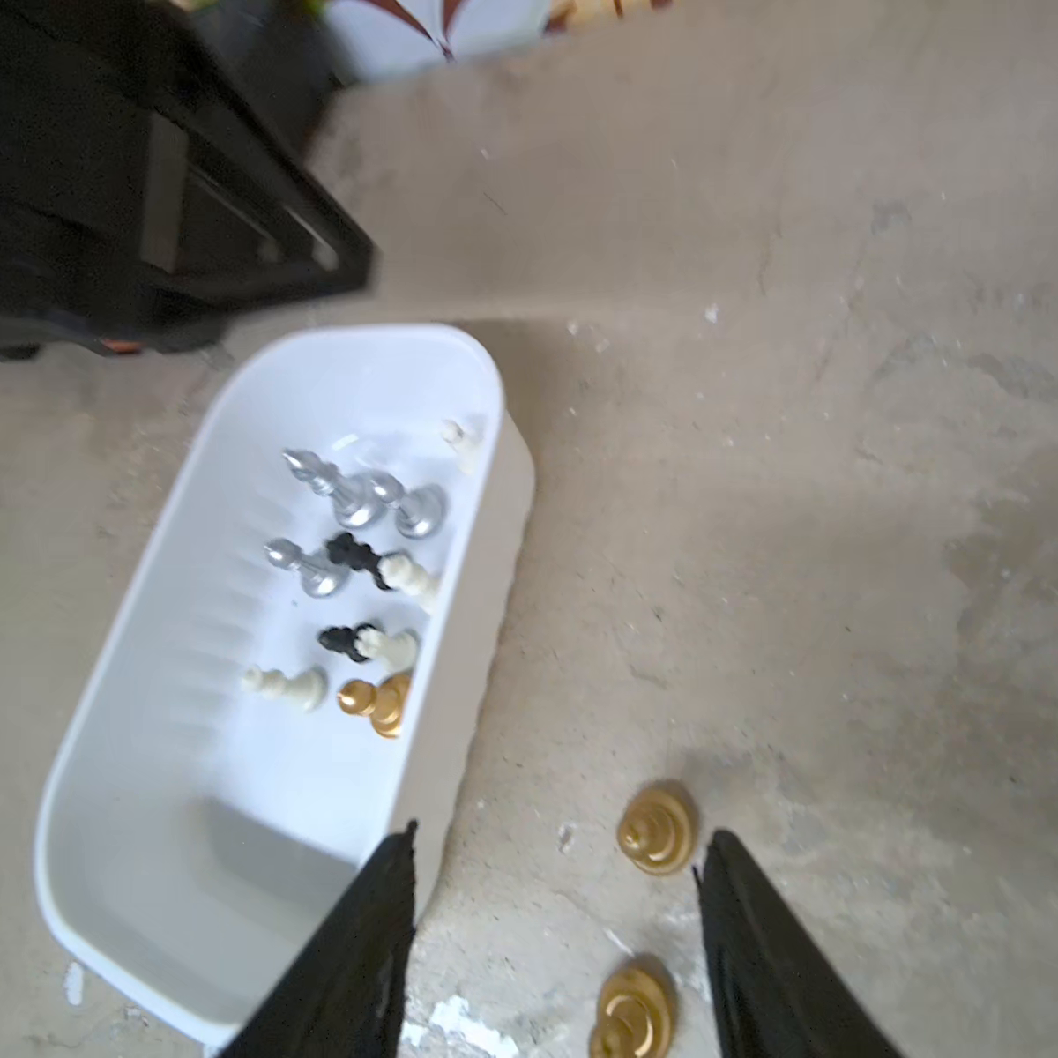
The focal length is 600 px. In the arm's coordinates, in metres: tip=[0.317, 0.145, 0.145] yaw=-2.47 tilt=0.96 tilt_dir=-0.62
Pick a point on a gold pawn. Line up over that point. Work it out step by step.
Gold pawn: pixel (659, 821)
Spot straight below the gripper: (693, 849)
Error right in the picture ≈ -0.009 m
Error up in the picture ≈ 0.008 m
Picture right, in the arm's axes = (cos(yaw), sin(yaw)) = (cos(-2.47), sin(-2.47)) = (-0.783, -0.622)
Picture up, in the arm's axes = (-sin(yaw), cos(yaw)) = (0.622, -0.783)
Move = error right × picture right + error up × picture up = -0.009 × (-0.783, -0.622) + 0.008 × (0.622, -0.783) = (0.012, -0.001) m
Goal = tip + move = (0.317, 0.145) + (0.012, -0.001) = (0.329, 0.144) m
Distance to move = √(0.012² + (-0.001)²) = 0.012 m
Lined up already (within 0.02 m)? 0.012 < 0.02, so yes
